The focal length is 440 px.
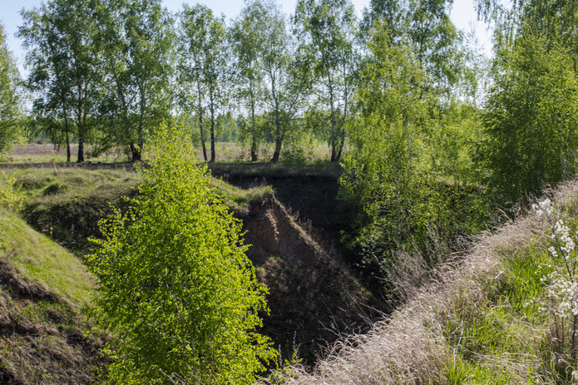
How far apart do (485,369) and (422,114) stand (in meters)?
14.6

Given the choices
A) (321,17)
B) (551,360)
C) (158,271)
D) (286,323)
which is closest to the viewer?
(551,360)

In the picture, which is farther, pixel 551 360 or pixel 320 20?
pixel 320 20

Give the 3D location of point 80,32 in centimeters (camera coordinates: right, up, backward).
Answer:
(-1518, 1175, -3212)

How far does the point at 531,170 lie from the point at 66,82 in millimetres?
31093

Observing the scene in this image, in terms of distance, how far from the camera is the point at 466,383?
3770 millimetres

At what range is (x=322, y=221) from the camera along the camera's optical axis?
26.7 m

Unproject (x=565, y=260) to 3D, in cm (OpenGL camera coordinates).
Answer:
(244, -60, -378)

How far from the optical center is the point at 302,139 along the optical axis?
34.2m

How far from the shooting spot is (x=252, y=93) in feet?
112

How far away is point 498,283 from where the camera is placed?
5.84m

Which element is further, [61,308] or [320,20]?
[320,20]

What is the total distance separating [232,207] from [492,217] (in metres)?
12.8

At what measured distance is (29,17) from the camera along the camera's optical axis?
3461 centimetres

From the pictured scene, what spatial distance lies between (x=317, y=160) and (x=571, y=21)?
1919 cm

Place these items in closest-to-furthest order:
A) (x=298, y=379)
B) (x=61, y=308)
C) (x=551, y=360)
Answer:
(x=551, y=360)
(x=298, y=379)
(x=61, y=308)

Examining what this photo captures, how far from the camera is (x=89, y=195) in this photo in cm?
2102

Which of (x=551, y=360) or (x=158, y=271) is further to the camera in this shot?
(x=158, y=271)

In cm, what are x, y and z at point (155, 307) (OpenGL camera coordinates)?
(-241, -208, -812)

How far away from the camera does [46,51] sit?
32.7 m

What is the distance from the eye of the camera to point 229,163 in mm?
34464

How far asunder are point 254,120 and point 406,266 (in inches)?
1115

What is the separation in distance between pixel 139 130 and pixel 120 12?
29.6 feet
